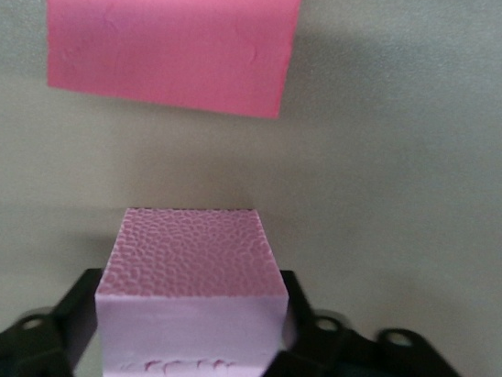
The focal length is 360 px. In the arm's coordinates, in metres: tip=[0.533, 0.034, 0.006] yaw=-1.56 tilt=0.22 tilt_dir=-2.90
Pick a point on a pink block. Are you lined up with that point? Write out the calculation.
Pink block: pixel (179, 21)
Where the gripper would land: (189, 275)
Offset right in the image ≈ 0.002 m
Offset up in the image ≈ 0.115 m
Image right, in the arm's axes = (cos(yaw), sin(yaw)) = (cos(-1.56), sin(-1.56)) = (0.011, -1.000)
Image up, in the arm's axes = (-sin(yaw), cos(yaw)) = (1.000, 0.011)
Move = offset right * image right + offset up * image up = 0.002 * (0.011, -1.000) + 0.115 * (1.000, 0.011) = (0.115, -0.001) m
Target = tip + move = (0.533, 0.034) + (0.115, -0.001) = (0.648, 0.033) m
Length of the move = sqrt(0.115^2 + (-0.001)^2) = 0.115 m
Lined up (within 0.02 m)? 0.115 >= 0.02, so no
